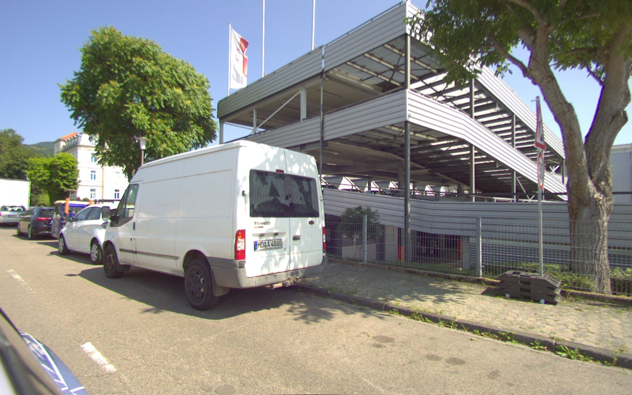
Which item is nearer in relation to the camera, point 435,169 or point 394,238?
point 394,238

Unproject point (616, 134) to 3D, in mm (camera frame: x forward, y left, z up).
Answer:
(6542, -6074, 1205)

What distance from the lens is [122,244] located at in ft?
20.7

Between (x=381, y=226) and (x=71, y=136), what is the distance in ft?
303

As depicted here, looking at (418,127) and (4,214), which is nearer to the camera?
(418,127)

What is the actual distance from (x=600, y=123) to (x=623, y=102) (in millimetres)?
1069

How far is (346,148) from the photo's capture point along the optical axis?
51.7 feet

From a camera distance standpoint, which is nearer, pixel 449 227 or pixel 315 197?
pixel 315 197

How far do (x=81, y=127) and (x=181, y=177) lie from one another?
67.0 feet

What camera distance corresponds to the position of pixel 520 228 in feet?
31.3

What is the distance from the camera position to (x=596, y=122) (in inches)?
267

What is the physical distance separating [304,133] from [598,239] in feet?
37.6

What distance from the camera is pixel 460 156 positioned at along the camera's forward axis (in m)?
16.8

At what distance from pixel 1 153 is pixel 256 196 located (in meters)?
71.2

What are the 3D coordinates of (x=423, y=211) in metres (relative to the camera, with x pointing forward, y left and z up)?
(11.54, -3.94, -0.53)

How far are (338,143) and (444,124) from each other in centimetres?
449

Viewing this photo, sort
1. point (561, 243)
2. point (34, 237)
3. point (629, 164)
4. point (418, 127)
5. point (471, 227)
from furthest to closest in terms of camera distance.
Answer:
point (629, 164) > point (34, 237) > point (418, 127) > point (471, 227) > point (561, 243)

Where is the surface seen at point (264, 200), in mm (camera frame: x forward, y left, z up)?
(4449, 631, -55)

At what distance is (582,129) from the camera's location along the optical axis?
633 centimetres

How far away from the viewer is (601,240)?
647cm

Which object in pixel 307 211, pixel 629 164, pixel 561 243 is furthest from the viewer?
pixel 629 164

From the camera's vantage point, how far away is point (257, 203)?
4.29m

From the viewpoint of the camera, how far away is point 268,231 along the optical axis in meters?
4.48
